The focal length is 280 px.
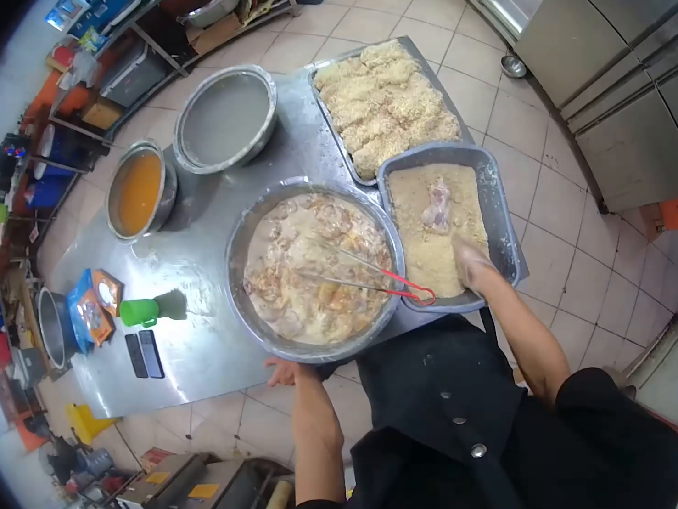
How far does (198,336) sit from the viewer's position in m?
0.762

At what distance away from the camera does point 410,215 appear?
60.2 centimetres

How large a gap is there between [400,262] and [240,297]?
36.1 centimetres

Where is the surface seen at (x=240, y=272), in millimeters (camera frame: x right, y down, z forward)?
(-231, 41, 629)

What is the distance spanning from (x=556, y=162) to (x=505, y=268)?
153.5 centimetres

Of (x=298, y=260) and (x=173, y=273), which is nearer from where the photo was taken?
(x=298, y=260)

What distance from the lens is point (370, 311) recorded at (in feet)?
1.914

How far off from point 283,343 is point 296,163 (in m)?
0.451

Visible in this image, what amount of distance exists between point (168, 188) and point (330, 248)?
22.55 inches

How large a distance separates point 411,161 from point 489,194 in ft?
0.632

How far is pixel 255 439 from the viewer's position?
1675mm

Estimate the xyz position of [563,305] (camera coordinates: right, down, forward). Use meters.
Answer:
(1.407, 0.319, 1.350)

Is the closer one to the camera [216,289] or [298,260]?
[298,260]

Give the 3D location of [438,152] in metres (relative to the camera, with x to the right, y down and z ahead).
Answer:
(0.203, -0.217, 0.539)

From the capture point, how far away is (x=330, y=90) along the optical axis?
622mm

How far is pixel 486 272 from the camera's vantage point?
484 mm

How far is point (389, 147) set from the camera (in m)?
0.578

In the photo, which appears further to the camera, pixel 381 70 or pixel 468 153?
pixel 381 70

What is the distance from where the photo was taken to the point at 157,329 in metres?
0.788

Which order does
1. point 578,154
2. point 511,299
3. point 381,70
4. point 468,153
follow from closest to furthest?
point 511,299
point 468,153
point 381,70
point 578,154

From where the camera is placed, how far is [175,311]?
2.551 feet

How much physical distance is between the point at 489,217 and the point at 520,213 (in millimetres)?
1109

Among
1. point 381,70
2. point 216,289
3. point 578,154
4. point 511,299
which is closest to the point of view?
point 511,299
